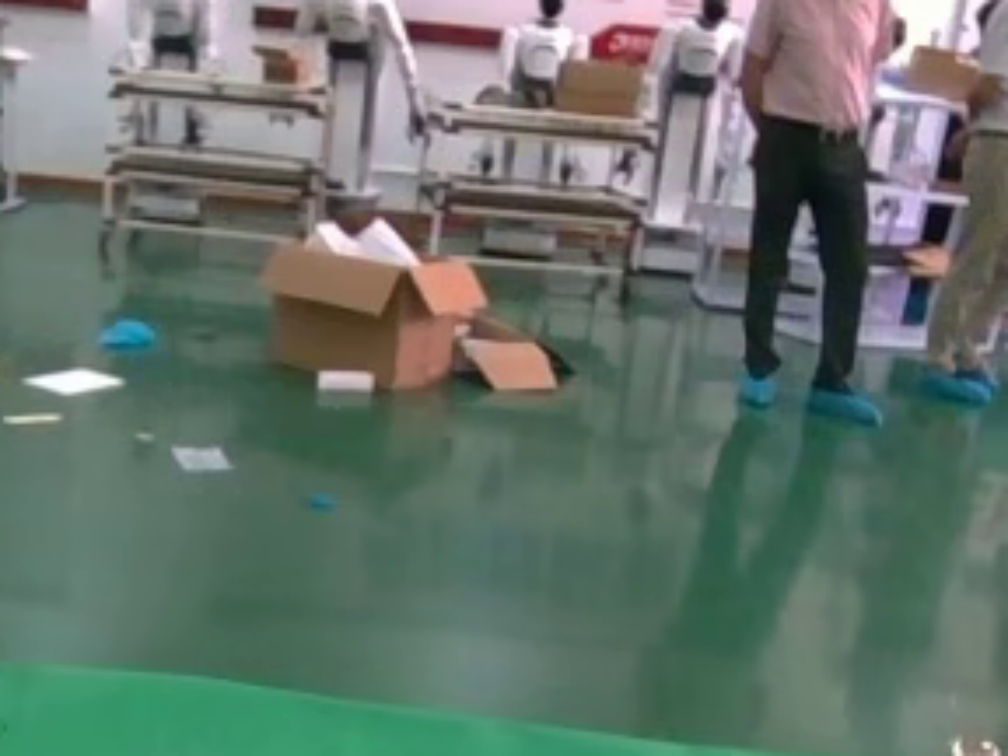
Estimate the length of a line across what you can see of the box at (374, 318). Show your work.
Physical size ≈ 58.3 cm
Endpoints: (274, 307), (454, 328)
Size in pixels = √((454 − 274)² + (328 − 307)²) = 181 px
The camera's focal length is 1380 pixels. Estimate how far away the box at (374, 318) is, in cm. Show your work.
Depth = focal length × physical size / size in pixels = 1380 × 58.3 / 181 = 444.5 cm
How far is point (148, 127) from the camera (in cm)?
613.3
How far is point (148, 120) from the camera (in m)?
6.121
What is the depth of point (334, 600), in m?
2.908
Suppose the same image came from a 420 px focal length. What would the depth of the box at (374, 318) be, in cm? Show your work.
Depth = focal length × physical size / size in pixels = 420 × 58.3 / 181 = 135.3 cm
